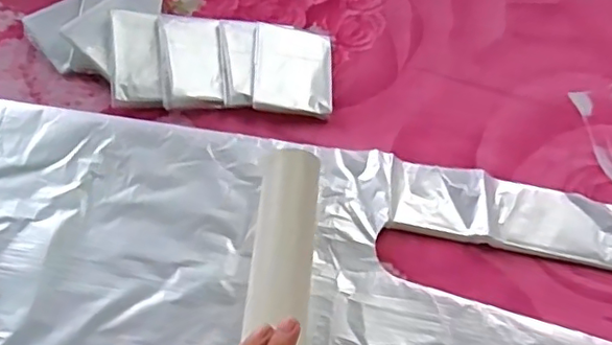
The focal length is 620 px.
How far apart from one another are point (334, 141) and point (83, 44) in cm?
21.5

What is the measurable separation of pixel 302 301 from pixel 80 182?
0.611ft

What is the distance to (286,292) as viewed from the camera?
0.387 metres

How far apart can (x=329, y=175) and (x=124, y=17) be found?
0.215 meters

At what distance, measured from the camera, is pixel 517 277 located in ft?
1.439

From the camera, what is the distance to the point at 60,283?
0.406 m

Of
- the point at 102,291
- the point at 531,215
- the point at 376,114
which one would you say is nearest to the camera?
the point at 102,291

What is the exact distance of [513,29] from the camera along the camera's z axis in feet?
1.823

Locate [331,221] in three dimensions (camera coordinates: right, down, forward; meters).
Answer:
(0.018, 0.035, 0.444)

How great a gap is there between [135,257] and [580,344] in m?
0.300

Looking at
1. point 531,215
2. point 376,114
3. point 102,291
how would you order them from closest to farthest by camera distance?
point 102,291 → point 531,215 → point 376,114

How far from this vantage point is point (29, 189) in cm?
44.2

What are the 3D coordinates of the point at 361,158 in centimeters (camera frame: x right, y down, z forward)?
(4.2, -1.1, 46.9)

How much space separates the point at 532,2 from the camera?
571 mm

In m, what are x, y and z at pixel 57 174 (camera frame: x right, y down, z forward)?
(-0.180, 0.001, 0.451)

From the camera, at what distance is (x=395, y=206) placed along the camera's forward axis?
1.474ft

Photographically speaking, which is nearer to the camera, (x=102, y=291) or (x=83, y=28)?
(x=102, y=291)

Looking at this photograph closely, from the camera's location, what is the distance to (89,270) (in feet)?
1.351

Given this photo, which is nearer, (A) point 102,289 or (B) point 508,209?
(A) point 102,289

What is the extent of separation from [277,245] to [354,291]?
6.4cm

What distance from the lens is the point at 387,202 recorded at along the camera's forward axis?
44.9cm

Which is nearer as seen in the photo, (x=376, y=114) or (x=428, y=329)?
(x=428, y=329)

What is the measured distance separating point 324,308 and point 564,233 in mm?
183
